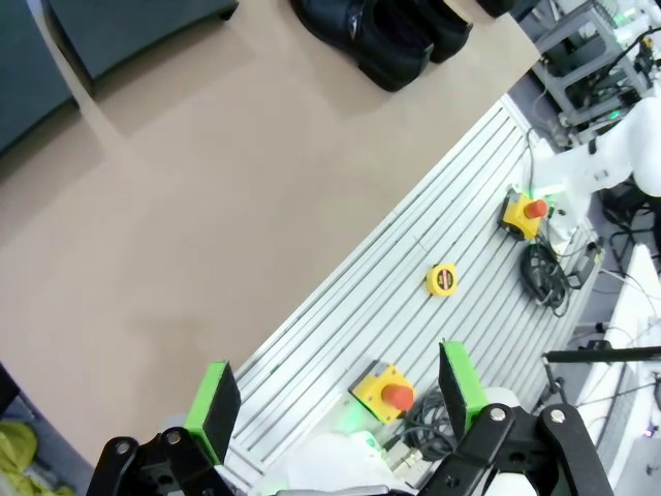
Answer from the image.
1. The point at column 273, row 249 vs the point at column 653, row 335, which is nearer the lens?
In the depth comparison of the point at column 273, row 249 and the point at column 653, row 335, the closer one is the point at column 273, row 249.
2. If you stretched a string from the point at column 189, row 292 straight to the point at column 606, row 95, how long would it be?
The distance of the point at column 189, row 292 from the point at column 606, row 95 is about 2.813 meters.
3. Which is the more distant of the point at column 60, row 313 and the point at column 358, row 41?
In this photo, of the point at column 60, row 313 and the point at column 358, row 41, the more distant one is the point at column 358, row 41.
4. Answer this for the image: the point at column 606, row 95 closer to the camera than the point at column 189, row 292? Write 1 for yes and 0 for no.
0
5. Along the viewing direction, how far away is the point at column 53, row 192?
The scene depth at the point at column 53, row 192 is 0.350 meters.
